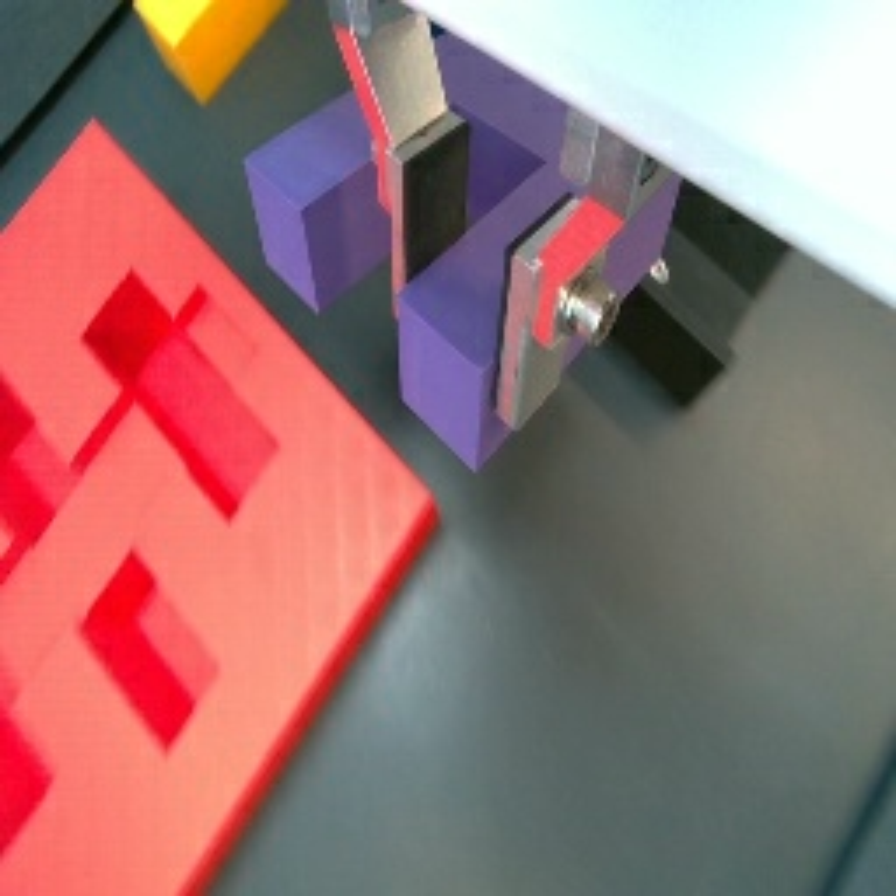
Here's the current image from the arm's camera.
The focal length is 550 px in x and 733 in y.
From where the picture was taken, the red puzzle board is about 23.8 cm away.
